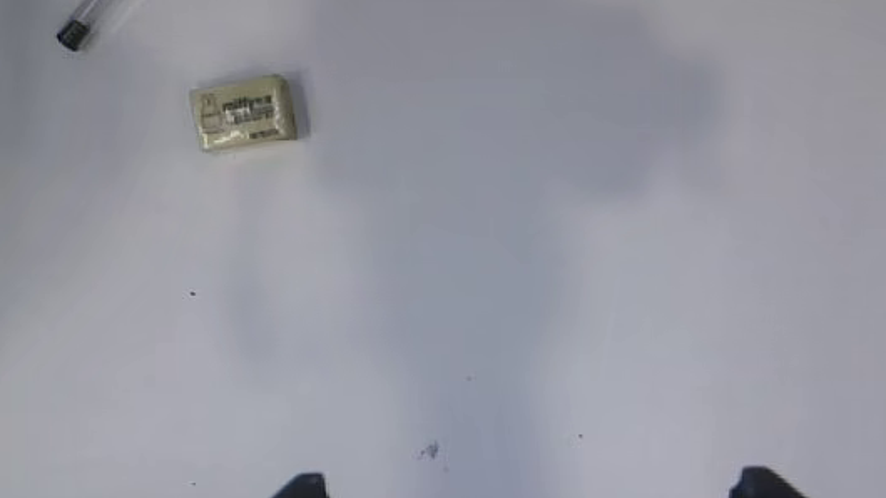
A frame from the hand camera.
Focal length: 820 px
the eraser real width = 2.2 cm
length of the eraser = 3.5 cm
